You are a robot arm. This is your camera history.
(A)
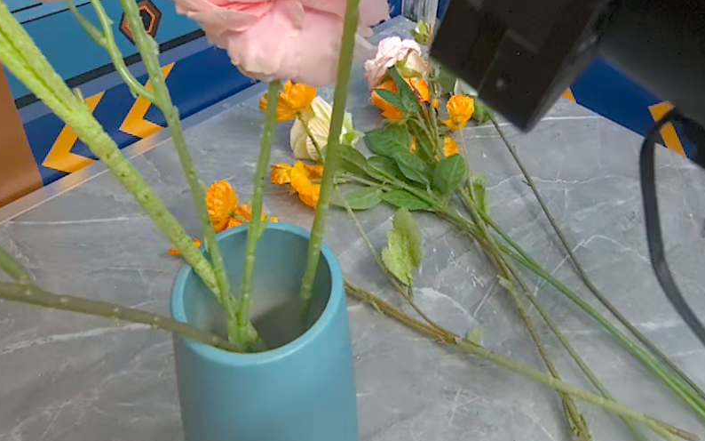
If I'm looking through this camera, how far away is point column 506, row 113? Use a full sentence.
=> Along the camera's viewing axis, point column 506, row 113 is 12.2 cm out.
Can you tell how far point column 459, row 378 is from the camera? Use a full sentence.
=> Point column 459, row 378 appears at a camera distance of 48.5 cm.
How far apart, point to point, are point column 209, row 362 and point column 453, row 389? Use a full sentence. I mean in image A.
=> The real-world distance between point column 209, row 362 and point column 453, row 389 is approximately 28.0 cm.
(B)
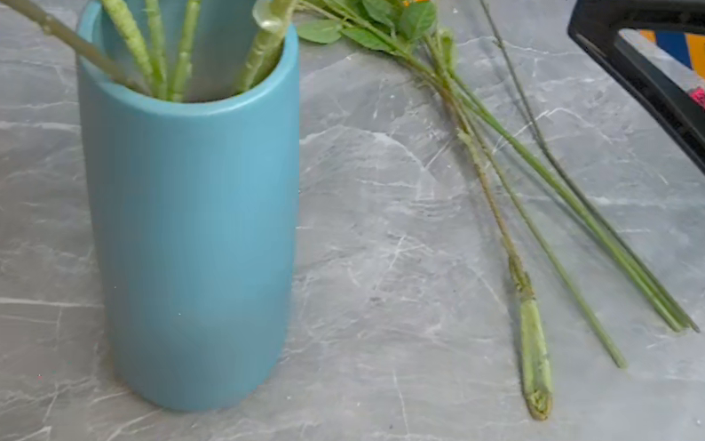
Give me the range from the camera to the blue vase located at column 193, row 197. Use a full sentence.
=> The blue vase located at column 193, row 197 appears at a camera distance of 21.2 cm.
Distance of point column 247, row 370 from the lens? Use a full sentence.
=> Looking through the camera, point column 247, row 370 is about 32.7 cm away.
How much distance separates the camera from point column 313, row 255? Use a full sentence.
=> The camera is separated from point column 313, row 255 by 42.2 cm.
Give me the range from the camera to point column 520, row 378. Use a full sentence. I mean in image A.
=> In camera coordinates, point column 520, row 378 has a depth of 48.4 cm.
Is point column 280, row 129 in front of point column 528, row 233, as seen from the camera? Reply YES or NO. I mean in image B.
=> YES
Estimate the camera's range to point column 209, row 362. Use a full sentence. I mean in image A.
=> In camera coordinates, point column 209, row 362 has a depth of 24.1 cm.
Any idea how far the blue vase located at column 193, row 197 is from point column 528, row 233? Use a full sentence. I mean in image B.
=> distance from the blue vase located at column 193, row 197 to point column 528, row 233 is roughly 32.2 cm
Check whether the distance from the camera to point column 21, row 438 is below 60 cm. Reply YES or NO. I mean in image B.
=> YES
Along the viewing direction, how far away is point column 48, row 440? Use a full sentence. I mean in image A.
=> The picture puts point column 48, row 440 at a depth of 44.6 cm.
